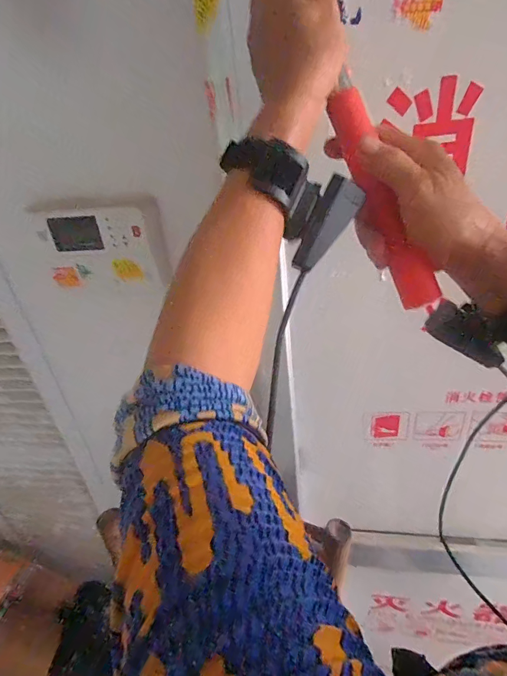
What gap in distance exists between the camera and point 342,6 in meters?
0.313

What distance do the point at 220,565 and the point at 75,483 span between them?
857 mm

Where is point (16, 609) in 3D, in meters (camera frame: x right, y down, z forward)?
(-0.587, 0.671, 0.900)

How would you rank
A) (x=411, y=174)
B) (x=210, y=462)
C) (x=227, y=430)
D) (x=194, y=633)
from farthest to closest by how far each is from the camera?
(x=411, y=174) → (x=227, y=430) → (x=210, y=462) → (x=194, y=633)

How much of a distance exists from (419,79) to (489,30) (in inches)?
2.84

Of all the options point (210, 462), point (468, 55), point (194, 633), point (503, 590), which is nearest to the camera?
point (194, 633)

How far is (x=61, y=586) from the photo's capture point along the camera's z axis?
95.8 cm

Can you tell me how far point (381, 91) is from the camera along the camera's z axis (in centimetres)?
34.2

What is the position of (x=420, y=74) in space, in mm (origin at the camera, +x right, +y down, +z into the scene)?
(153, -241, 333)

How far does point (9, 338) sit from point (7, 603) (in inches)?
26.34

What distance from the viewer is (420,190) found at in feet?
0.851

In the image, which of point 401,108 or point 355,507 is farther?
point 355,507

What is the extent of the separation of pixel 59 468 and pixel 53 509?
167 mm

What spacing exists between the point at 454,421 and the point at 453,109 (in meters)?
0.400

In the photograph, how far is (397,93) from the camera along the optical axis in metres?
0.341

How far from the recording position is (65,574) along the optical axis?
985 mm

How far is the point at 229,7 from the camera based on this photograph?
313mm

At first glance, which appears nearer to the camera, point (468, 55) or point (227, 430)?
point (227, 430)

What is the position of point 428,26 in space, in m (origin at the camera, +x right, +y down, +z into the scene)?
(0.153, -0.272, 0.317)

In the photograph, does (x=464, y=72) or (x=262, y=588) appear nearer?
(x=262, y=588)

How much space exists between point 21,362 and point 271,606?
721 millimetres

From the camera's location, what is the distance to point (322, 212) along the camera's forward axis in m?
0.274

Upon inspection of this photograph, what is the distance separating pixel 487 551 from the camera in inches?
25.07
